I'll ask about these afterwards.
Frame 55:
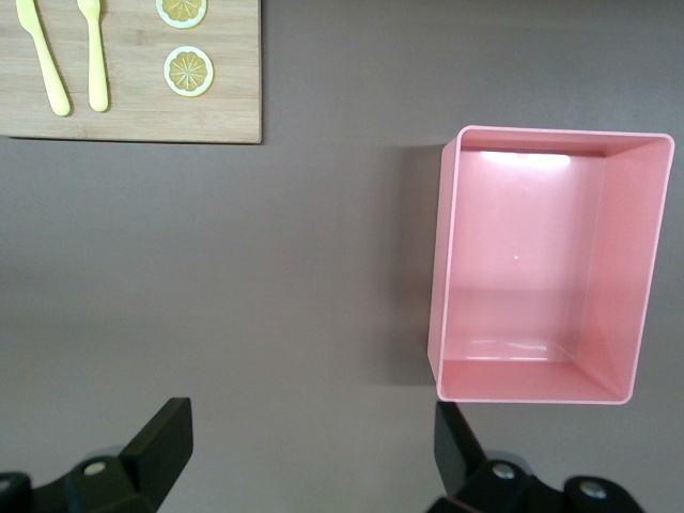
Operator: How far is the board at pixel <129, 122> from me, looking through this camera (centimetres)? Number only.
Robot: 51.1
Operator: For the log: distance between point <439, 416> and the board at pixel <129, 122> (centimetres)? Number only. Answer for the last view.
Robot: 52.7
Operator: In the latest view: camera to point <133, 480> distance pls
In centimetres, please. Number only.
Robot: 11.0
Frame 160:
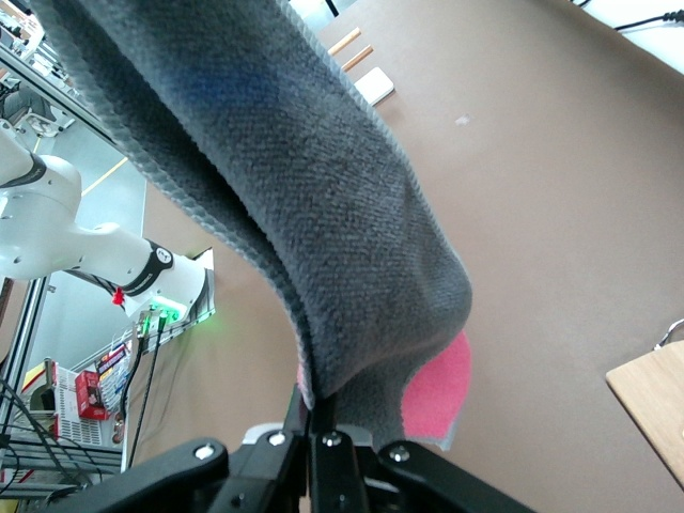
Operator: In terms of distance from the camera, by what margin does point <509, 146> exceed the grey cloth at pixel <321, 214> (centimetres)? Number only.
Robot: 56.4
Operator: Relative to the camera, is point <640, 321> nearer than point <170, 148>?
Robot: Nope.
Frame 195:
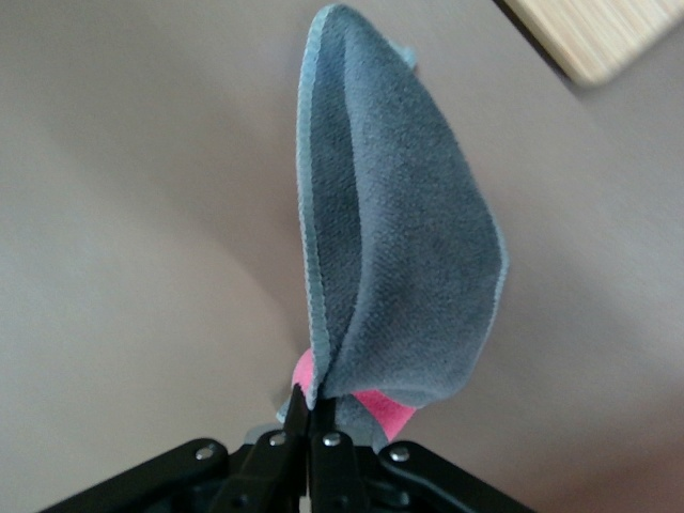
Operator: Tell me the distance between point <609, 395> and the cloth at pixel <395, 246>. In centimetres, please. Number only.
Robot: 15.1
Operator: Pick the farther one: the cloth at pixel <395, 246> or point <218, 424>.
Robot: point <218, 424>
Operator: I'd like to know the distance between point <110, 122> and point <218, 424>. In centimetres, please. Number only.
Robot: 19.6
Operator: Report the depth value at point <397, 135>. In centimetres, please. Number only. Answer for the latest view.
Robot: 15.4
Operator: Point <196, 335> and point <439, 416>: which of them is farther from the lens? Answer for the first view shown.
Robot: point <196, 335>
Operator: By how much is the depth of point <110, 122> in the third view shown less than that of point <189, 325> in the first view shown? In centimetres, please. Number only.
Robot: 36.3
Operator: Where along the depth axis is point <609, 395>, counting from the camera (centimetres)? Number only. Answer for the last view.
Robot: 21.1
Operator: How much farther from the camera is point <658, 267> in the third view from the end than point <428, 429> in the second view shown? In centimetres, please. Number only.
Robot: 28.9
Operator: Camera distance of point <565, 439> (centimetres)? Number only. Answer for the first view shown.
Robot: 61.9
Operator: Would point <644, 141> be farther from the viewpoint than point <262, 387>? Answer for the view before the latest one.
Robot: Nope.
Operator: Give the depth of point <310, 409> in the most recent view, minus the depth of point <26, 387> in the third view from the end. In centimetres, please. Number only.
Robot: -44.8
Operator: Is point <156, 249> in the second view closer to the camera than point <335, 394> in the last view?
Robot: Nope.
